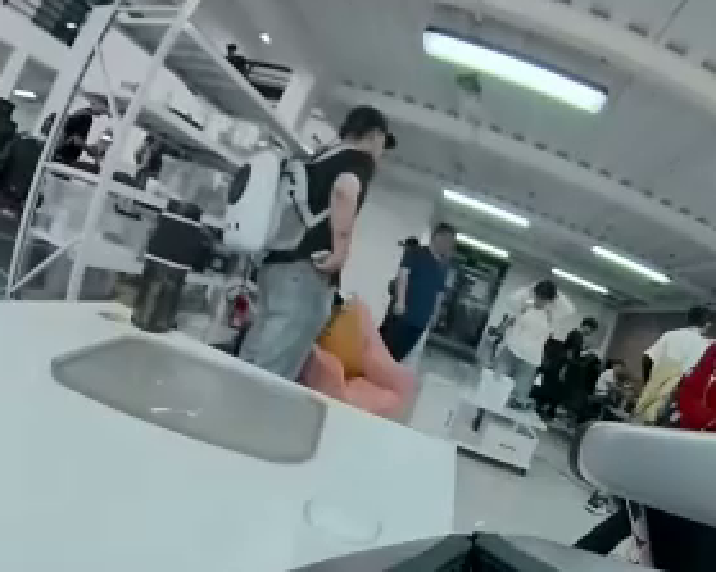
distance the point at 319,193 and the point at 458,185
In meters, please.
Approximately 3.612m
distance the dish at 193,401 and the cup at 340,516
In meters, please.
Approximately 0.271m
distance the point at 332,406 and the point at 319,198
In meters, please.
Approximately 1.077m
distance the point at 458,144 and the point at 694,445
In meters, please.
Approximately 4.796m
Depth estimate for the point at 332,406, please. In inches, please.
Approximately 27.3in
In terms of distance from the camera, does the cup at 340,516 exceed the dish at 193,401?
No
